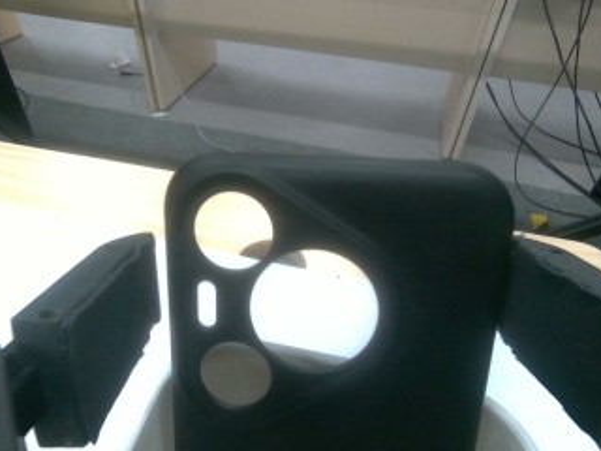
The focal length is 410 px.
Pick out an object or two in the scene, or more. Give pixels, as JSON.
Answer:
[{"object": "black phone case", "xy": [340, 311]}]

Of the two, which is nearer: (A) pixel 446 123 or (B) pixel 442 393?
(B) pixel 442 393

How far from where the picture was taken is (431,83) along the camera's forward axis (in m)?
2.034

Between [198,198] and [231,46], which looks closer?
[198,198]

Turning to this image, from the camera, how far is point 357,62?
2180 mm

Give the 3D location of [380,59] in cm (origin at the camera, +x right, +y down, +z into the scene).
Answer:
(27.3, -57.2, 141.1)

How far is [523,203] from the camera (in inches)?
55.04

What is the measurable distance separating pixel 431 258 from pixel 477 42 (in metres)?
1.448

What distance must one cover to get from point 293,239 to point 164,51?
1731 millimetres

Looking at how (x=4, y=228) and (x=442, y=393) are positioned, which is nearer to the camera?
(x=442, y=393)

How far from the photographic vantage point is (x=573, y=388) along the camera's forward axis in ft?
0.248

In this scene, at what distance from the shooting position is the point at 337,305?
244 mm

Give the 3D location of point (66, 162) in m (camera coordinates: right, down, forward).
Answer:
(-0.212, -0.057, 0.362)

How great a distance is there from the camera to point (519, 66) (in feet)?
4.210

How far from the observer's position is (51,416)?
0.065 metres

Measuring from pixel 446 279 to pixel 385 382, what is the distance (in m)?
0.027

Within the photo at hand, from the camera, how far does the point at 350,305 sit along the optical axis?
0.243m

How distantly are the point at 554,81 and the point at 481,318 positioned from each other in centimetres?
146.1
